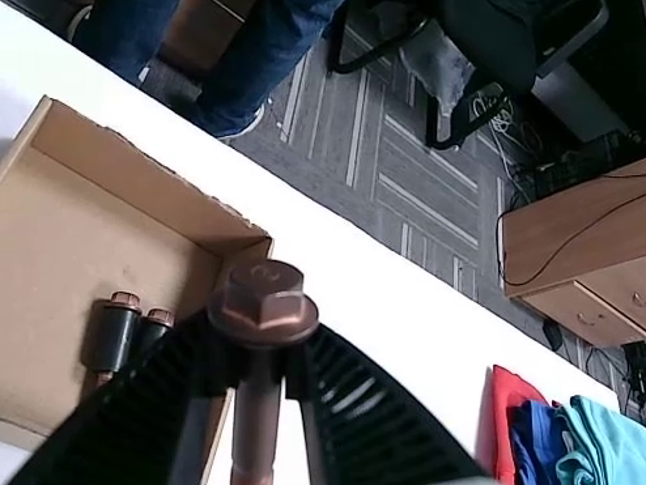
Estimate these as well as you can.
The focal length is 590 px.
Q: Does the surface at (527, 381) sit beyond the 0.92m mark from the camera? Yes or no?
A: No.
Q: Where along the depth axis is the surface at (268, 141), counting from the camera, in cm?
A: 162.1cm.
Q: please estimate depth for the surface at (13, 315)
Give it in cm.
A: 30.9cm.
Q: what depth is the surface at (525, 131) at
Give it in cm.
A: 276.3cm.
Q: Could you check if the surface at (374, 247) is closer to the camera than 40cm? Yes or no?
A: No.
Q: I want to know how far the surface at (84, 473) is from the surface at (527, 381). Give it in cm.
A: 59.3cm.
